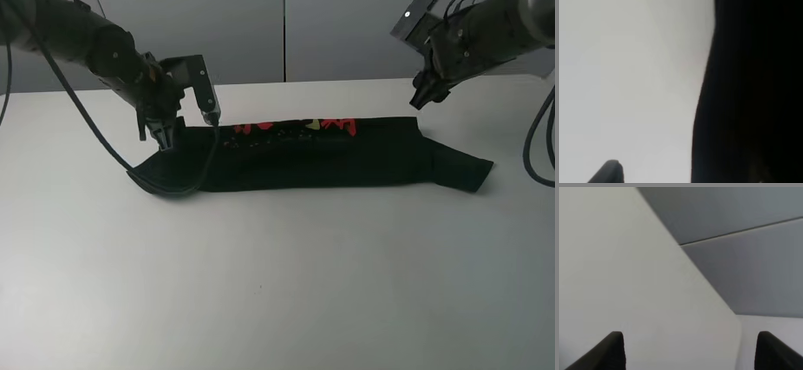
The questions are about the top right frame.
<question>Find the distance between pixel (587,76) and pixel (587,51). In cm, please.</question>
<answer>It comes to 1.9 cm.</answer>
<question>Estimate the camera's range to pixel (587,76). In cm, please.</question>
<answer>Somewhere near 19.4 cm.</answer>
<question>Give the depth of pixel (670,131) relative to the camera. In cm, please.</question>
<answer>About 17.2 cm.</answer>
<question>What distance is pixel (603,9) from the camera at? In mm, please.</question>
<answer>Roughly 177 mm.</answer>
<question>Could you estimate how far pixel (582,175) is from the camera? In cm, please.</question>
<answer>The depth is 21.6 cm.</answer>
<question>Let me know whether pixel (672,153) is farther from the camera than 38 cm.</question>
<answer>No</answer>
